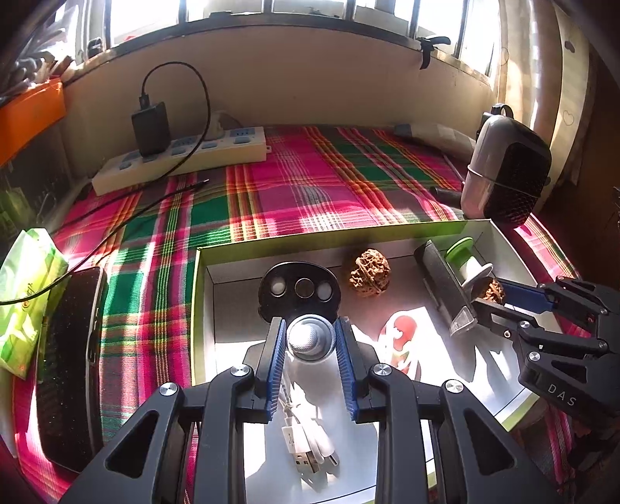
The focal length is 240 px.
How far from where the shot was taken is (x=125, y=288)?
0.468 ft

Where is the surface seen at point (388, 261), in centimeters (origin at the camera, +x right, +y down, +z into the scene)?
(6.0, -0.2, 17.5)

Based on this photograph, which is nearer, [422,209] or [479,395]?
[479,395]

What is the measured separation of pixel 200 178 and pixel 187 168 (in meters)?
0.030

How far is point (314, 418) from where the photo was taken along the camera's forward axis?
0.341ft

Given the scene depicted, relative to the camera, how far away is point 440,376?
0.393ft

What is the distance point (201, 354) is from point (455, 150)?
1.552 feet

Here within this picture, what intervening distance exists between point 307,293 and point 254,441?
8.5 centimetres

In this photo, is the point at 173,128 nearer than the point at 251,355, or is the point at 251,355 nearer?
the point at 251,355

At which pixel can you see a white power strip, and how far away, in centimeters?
[219,154], 25.3 centimeters

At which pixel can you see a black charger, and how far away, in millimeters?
[151, 127], 214 millimeters

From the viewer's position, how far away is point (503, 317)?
0.380 feet

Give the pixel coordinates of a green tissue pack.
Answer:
[26, 287]

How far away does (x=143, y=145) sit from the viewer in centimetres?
22.6

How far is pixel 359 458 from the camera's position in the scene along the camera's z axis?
0.090 meters

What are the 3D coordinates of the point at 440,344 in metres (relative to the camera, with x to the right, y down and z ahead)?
(0.086, 0.053, 0.134)

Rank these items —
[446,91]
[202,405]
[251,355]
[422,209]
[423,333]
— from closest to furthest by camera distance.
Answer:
1. [202,405]
2. [251,355]
3. [423,333]
4. [422,209]
5. [446,91]

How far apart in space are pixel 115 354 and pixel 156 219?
13.5 cm

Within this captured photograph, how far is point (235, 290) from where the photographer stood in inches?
5.87

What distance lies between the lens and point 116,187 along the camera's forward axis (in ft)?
0.753

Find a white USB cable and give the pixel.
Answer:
(305, 445)
